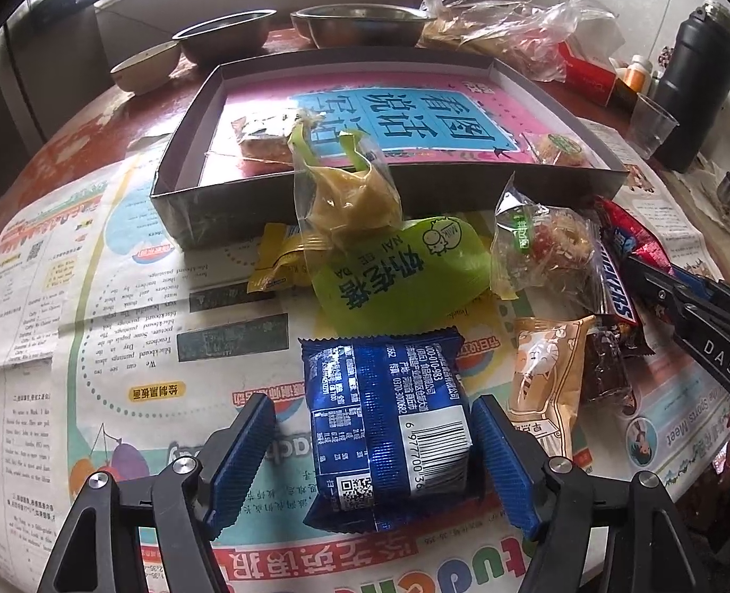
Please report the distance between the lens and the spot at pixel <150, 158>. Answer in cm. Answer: Roughly 21.3 centimeters.
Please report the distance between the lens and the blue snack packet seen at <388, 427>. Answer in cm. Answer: Roughly 9.5 centimeters.
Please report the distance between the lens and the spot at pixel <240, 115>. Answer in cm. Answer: Roughly 22.7 centimeters.
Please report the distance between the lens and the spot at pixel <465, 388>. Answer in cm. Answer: Roughly 12.6 centimeters.
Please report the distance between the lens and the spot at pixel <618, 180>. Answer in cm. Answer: Roughly 17.0 centimeters.
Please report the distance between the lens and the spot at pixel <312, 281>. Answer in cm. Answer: Roughly 12.9 centimeters.
